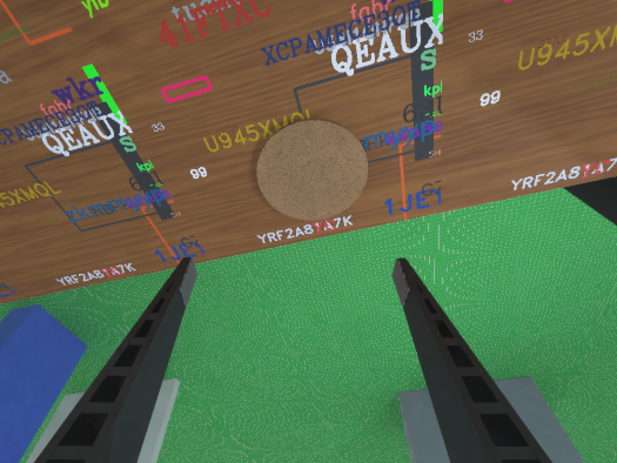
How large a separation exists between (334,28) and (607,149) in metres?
0.244

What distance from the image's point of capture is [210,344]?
168.8 cm

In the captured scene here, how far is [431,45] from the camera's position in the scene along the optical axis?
0.670ft

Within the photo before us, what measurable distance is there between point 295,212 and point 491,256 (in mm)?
1333

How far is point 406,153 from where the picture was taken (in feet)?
0.826

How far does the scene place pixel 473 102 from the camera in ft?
0.751

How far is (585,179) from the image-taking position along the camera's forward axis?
274 millimetres

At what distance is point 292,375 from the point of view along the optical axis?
1912 mm

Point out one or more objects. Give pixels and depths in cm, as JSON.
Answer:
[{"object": "coaster", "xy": [312, 169], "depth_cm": 25.3}]

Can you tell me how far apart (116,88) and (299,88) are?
132mm

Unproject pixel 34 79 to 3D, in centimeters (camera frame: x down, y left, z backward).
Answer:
(-10.8, 19.5, -20.5)

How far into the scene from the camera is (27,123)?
22.3 cm

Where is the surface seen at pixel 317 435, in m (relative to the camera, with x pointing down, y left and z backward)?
(1.613, -0.068, -2.493)

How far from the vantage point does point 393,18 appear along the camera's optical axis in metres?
0.193

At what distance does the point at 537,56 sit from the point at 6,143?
0.402 meters
